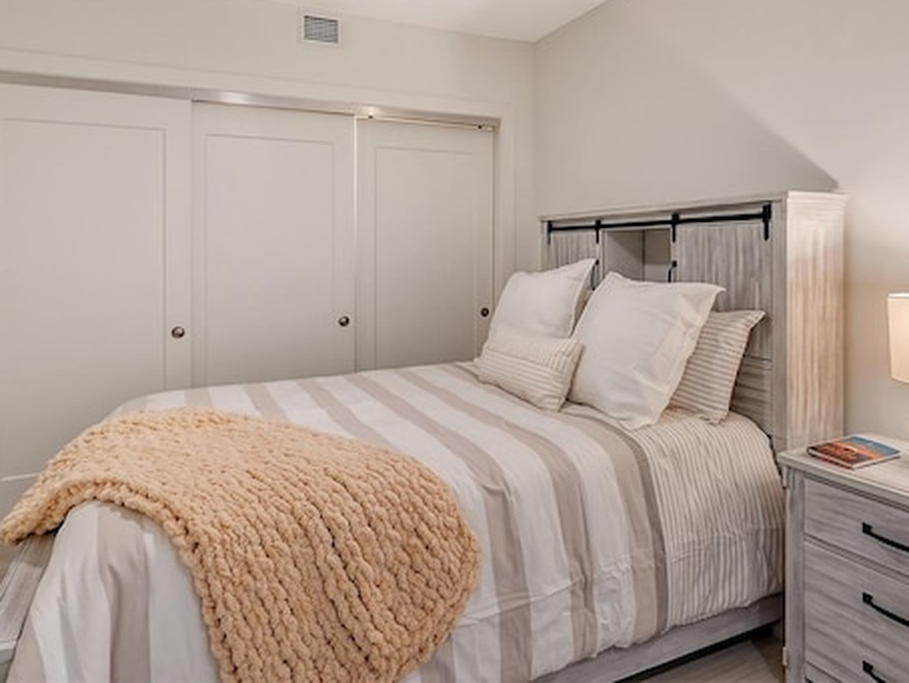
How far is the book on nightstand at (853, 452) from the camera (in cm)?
170.0
